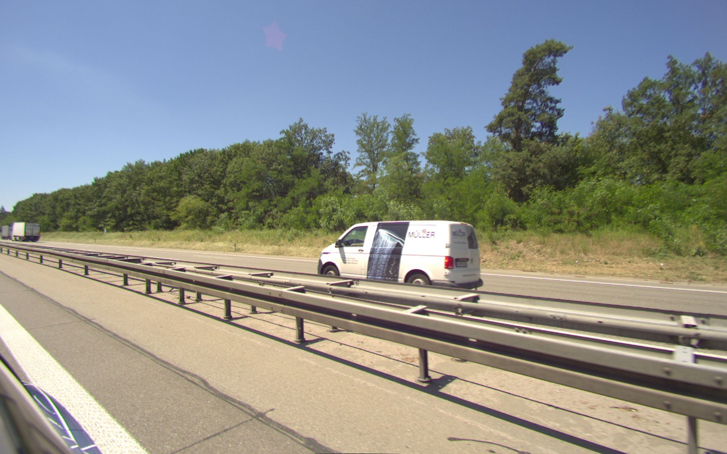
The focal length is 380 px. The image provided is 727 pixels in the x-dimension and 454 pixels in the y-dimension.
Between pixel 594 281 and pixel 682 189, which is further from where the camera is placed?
pixel 682 189

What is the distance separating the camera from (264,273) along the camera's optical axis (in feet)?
49.3

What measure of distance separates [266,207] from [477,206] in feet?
108

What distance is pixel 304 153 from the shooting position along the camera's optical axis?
209 ft

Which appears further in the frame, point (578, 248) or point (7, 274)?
point (7, 274)

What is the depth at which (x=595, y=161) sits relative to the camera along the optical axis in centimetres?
3160

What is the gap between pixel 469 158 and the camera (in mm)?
43324

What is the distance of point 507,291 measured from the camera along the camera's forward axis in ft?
24.8

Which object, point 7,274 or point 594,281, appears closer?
point 594,281

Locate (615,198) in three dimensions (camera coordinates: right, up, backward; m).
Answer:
(16.28, 1.69, -23.92)

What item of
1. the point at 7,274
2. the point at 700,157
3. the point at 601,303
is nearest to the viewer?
the point at 601,303

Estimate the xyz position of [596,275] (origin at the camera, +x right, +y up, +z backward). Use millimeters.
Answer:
(4265, -872, -6754)

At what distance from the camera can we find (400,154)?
44519mm

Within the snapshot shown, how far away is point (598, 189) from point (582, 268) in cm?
2336

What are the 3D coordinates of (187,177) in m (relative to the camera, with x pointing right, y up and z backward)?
(-35.84, 9.85, -79.32)

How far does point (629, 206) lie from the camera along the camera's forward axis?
2357cm

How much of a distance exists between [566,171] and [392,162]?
53.0 feet

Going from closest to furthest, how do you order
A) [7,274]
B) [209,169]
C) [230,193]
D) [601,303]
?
[601,303], [7,274], [230,193], [209,169]

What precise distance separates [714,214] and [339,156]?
55995 millimetres

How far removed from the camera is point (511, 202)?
2835cm

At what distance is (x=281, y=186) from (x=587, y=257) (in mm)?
58008

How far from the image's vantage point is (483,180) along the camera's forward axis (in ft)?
126

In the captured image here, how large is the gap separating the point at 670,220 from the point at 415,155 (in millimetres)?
33974
